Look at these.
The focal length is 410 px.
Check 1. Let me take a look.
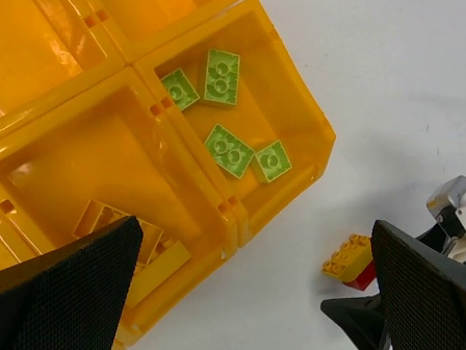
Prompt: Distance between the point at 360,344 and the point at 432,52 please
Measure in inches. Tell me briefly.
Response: Around 15.4 in, point to point.

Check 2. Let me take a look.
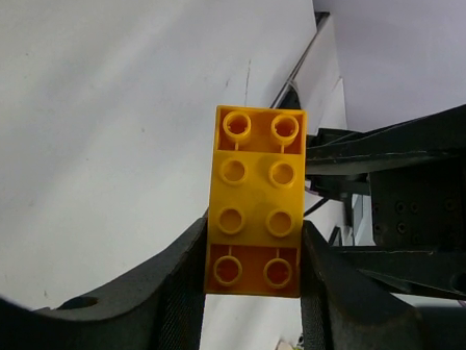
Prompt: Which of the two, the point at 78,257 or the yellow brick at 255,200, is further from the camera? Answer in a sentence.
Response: It's the point at 78,257.

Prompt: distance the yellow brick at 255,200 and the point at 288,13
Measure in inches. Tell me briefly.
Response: About 19.5 in.

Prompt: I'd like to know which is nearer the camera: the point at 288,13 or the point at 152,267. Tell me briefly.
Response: The point at 152,267, by the look of it.

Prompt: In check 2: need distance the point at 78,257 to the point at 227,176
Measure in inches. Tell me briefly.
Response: Somewhere around 8.9 in.

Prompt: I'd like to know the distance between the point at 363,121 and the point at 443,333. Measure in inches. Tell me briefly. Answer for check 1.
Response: Roughly 16.4 in in a straight line.

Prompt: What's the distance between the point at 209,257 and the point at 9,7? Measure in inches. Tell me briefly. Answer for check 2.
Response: Just about 8.2 in.

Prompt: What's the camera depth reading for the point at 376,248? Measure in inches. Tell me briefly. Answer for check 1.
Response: 5.5 in or so.

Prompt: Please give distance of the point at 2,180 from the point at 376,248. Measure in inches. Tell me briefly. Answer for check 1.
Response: About 9.0 in, straight-line.

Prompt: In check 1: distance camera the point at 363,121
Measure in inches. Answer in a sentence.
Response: The depth is 18.6 in.

